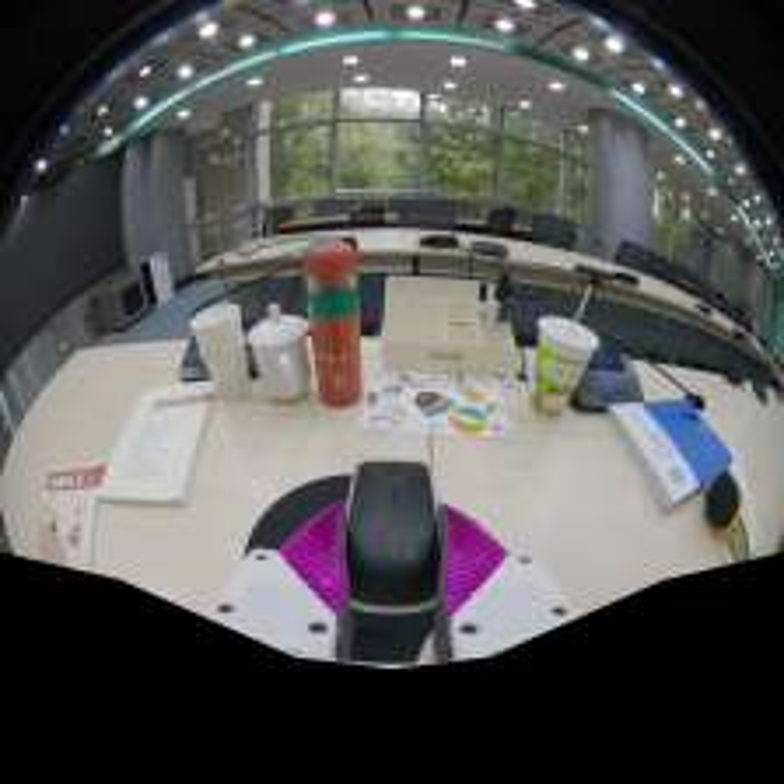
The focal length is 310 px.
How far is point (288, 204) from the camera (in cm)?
409.5
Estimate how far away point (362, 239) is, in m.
1.67
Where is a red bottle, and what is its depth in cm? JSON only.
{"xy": [330, 267], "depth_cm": 32.8}
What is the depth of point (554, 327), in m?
0.37
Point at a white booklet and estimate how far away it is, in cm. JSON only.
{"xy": [152, 456], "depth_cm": 32.6}
